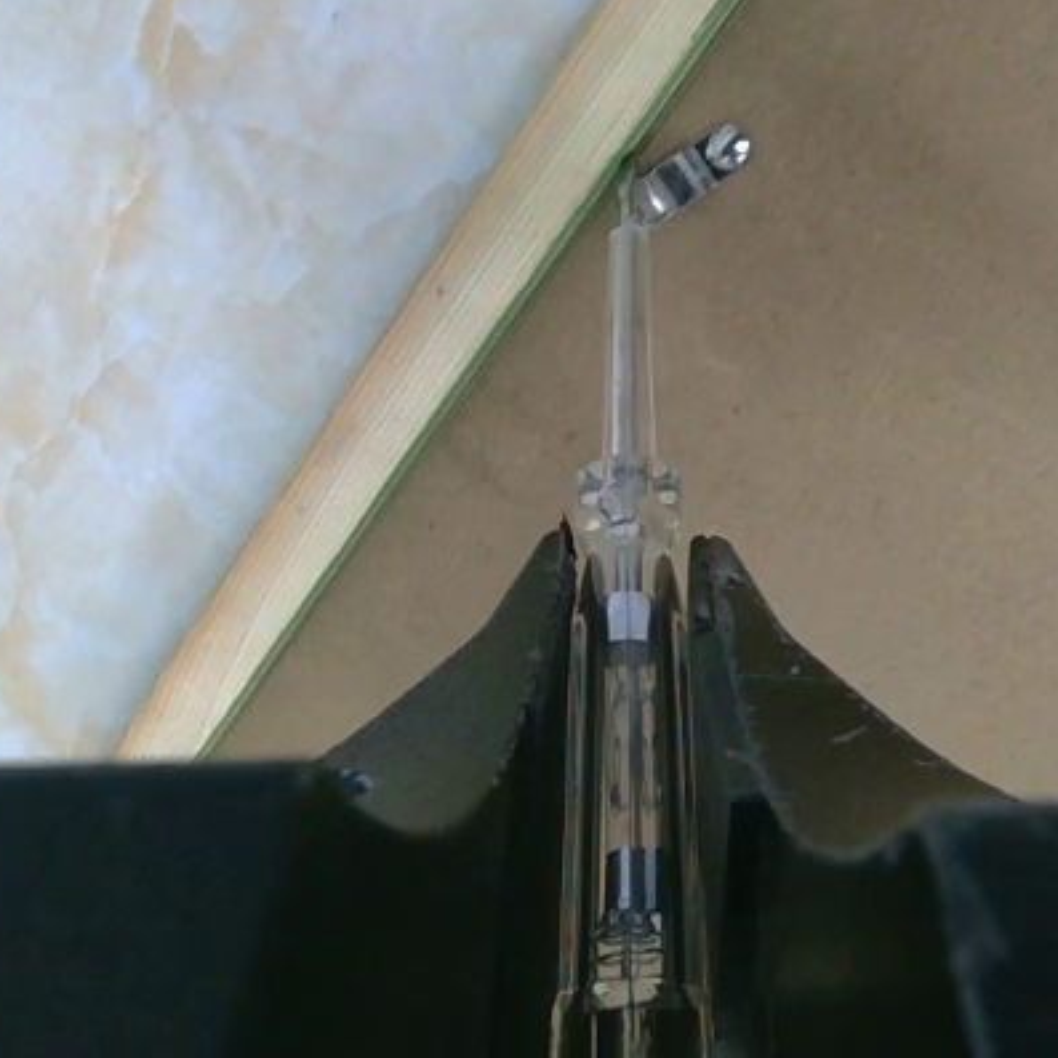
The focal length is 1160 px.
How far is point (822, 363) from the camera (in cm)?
18.7
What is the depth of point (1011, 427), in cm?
18.2
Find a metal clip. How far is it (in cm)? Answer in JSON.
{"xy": [680, 179], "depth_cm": 18.3}
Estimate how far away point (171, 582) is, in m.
0.244
